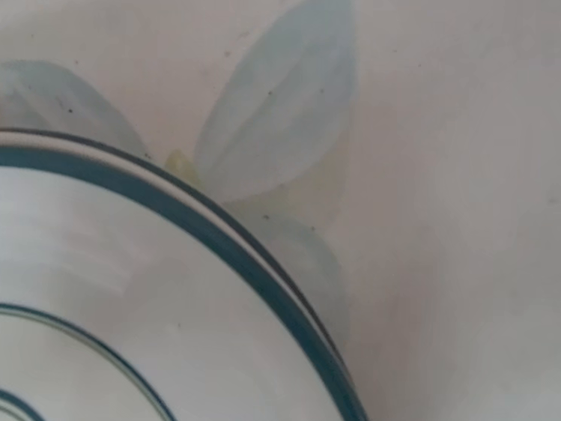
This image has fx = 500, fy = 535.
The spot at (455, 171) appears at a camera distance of 13.4 cm.
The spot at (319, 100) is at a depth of 13.5 cm.
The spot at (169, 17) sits 13.6 cm from the camera.
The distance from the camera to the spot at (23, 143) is 10.3 cm.
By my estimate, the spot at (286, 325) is 10.1 cm from the camera.
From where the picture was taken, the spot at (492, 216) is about 13.4 cm away.
